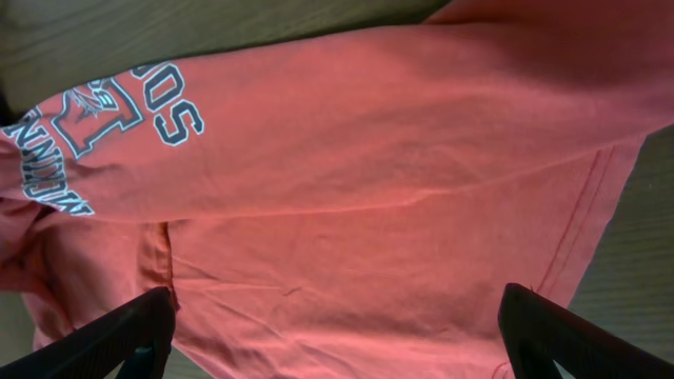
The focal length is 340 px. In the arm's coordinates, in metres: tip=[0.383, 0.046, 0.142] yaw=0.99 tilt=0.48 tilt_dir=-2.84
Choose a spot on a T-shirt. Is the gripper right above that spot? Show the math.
T-shirt: at (329, 180)
Spot straight below the gripper: (417, 211)
Offset right in the image ~ -0.067 m
Offset up in the image ~ 0.018 m
Image right, in the arm's axes = (cos(yaw), sin(yaw)) = (cos(0.99), sin(0.99)) = (0.549, 0.836)
Image up, in the arm's axes = (-sin(yaw), cos(yaw)) = (-0.836, 0.549)
Move = offset right * image right + offset up * image up = -0.067 * (0.549, 0.836) + 0.018 * (-0.836, 0.549) = (-0.052, -0.046) m
New position = tip + move = (0.383, 0.046) + (-0.052, -0.046) = (0.331, 0.000) m
Length of the move = sqrt((-0.052)**2 + (-0.046)**2) = 0.069 m
Lined up (within 0.02 m)? 0.069 >= 0.02, so no
